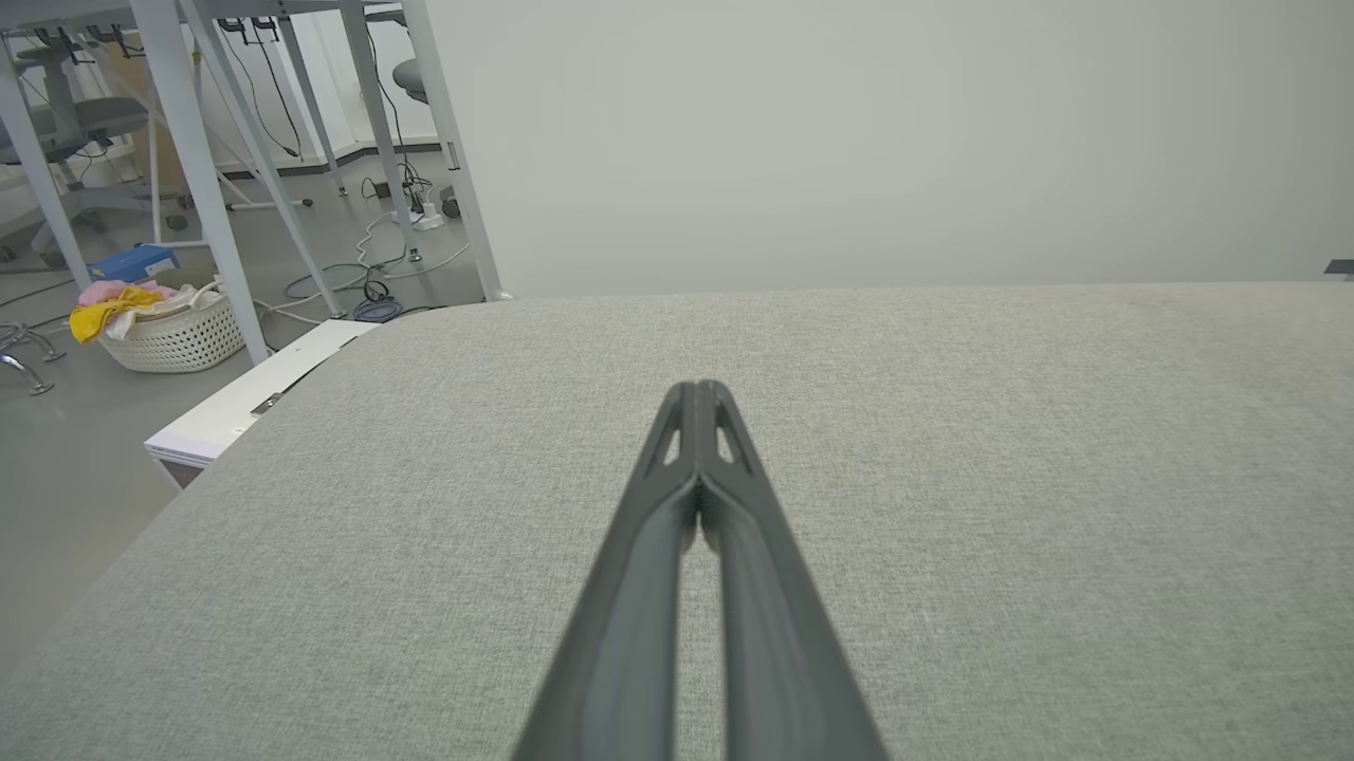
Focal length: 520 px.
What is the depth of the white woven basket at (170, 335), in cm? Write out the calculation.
Physical size ≈ 13.1 cm
Edge pixels: (161, 315), (188, 371)
Size in the image = sqrt((188 - 161)^2 + (371 - 315)^2) = 62 px
Depth = focal length * physical size / size in the image = 520 * 13.1 / 62 = 109.9 cm
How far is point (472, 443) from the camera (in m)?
0.316
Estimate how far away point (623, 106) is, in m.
0.607
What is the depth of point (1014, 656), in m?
0.195
